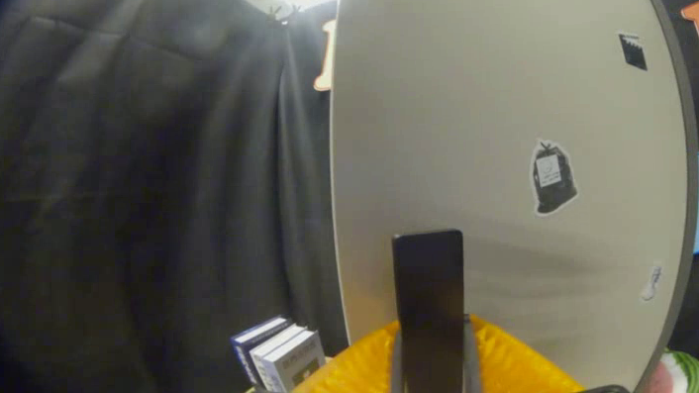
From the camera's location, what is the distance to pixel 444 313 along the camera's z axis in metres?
0.116

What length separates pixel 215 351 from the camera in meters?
0.750

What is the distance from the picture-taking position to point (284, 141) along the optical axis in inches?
41.68

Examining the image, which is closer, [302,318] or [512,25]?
[512,25]

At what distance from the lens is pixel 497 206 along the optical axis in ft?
0.461

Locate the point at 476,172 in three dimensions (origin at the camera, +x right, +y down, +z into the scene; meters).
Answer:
(0.058, -0.013, 0.141)

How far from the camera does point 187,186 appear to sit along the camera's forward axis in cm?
78.0

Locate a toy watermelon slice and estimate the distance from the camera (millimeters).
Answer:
[674,387], 284 millimeters

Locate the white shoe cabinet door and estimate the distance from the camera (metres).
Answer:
[491, 149], 0.140 metres

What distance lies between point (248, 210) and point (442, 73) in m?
0.891

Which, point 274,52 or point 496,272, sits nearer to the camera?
point 496,272

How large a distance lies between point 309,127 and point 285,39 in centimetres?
44.9

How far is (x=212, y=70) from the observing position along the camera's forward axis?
0.831 meters

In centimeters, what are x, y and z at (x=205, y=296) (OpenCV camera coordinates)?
(-40.5, 29.6, 77.7)

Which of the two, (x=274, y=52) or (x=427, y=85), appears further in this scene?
(x=274, y=52)

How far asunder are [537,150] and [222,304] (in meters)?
0.898

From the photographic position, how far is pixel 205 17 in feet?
2.503

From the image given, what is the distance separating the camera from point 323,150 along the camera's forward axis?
3.287ft

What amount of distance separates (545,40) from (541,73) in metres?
0.025
